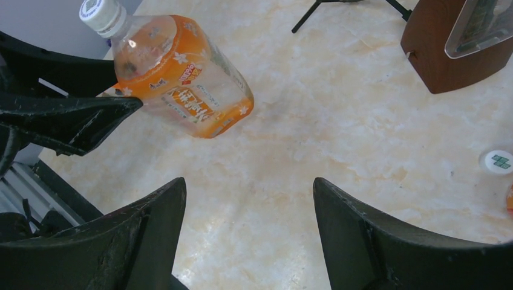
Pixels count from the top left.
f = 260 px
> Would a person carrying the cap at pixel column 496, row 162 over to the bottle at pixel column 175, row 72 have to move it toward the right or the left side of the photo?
left
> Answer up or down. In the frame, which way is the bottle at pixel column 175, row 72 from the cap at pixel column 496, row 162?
up
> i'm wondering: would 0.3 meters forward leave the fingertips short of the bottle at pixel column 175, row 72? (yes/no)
no
